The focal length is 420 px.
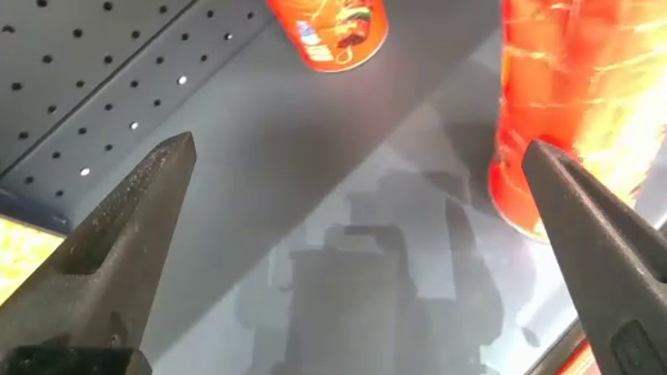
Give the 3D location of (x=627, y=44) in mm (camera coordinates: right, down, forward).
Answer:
(71, -35, 102)

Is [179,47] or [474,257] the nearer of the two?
[474,257]

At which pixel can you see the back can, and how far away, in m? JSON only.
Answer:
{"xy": [319, 3], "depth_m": 0.241}

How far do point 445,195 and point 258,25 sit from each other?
0.724ft

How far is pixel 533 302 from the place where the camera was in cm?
18.5

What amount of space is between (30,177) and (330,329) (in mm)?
248

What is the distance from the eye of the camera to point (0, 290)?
0.957ft

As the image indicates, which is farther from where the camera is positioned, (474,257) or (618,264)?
(474,257)

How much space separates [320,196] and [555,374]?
0.438ft

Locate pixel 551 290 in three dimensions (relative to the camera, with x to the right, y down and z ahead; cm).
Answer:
(9.4, 4.5, 18.5)

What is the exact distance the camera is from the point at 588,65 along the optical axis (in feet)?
0.369

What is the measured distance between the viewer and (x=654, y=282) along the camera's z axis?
0.077 m

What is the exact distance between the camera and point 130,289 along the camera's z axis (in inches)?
3.37

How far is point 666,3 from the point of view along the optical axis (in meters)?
0.091

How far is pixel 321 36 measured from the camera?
26.3cm

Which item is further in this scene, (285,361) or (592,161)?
(285,361)

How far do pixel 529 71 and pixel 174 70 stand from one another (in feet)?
0.874

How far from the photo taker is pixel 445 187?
0.716ft
